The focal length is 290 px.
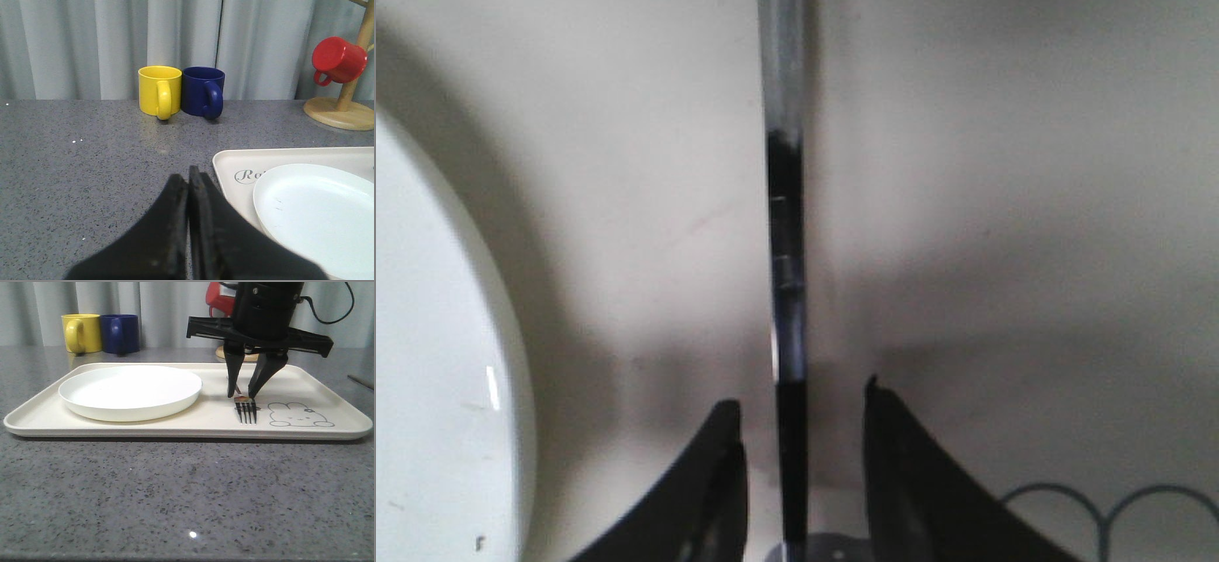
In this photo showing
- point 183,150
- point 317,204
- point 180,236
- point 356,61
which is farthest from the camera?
point 356,61

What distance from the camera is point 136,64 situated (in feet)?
2.116

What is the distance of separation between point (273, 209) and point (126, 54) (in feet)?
1.435

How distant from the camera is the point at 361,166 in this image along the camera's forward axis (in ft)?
1.471

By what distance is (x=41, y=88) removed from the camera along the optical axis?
0.619 meters

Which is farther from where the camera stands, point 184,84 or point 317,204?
point 184,84

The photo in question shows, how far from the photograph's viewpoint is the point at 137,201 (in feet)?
1.177

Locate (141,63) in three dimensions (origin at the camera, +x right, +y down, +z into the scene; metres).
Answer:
(-0.104, -0.143, 0.643)

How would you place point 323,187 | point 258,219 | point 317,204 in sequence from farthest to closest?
point 323,187 > point 317,204 > point 258,219

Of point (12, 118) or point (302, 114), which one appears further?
point (302, 114)

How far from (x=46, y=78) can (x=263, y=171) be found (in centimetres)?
48.0

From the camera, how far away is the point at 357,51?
1.682 feet

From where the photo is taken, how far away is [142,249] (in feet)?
0.215

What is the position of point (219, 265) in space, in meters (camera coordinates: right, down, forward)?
(0.007, 0.031, 0.064)

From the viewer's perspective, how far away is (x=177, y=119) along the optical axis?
0.574 metres

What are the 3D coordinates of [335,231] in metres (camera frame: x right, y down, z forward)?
(0.168, 0.118, 0.328)

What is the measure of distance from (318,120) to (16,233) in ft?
1.798

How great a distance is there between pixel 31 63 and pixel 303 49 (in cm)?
57.9

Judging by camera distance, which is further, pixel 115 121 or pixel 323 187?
pixel 115 121

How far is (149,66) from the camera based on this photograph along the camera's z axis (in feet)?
2.041

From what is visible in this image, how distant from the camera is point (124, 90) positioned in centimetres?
64.7

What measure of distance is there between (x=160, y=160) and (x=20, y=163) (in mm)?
201

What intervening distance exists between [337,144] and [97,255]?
1.737 ft
